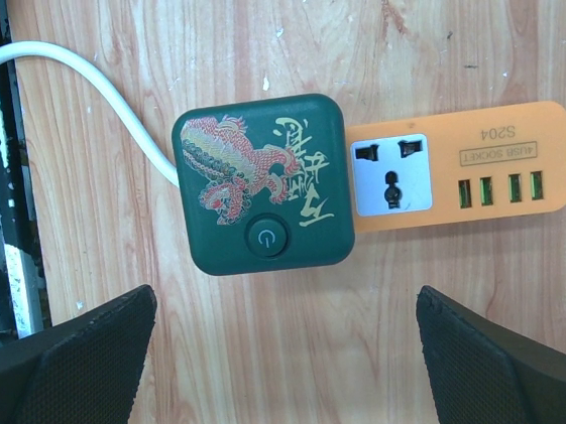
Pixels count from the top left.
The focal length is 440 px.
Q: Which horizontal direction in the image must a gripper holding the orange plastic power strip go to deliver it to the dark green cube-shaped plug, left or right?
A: left
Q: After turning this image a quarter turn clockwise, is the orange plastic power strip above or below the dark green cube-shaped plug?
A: below
